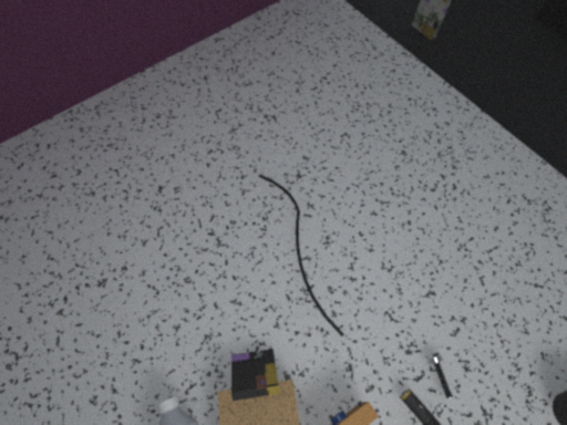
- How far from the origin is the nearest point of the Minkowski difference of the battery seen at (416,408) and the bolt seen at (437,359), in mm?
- Roughly 33 millimeters.
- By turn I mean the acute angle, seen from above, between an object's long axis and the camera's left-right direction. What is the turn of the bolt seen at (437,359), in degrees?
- Roughly 77 deg.
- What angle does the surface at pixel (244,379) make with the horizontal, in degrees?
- Roughly 43 deg.
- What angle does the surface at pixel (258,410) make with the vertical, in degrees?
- Roughly 90 deg.
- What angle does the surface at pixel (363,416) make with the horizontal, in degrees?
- Roughly 0 deg.
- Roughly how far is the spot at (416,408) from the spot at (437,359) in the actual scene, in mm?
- Roughly 82 millimeters.
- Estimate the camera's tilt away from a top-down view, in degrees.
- Roughly 26 deg.
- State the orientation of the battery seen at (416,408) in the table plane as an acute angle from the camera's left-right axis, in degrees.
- Roughly 50 deg.
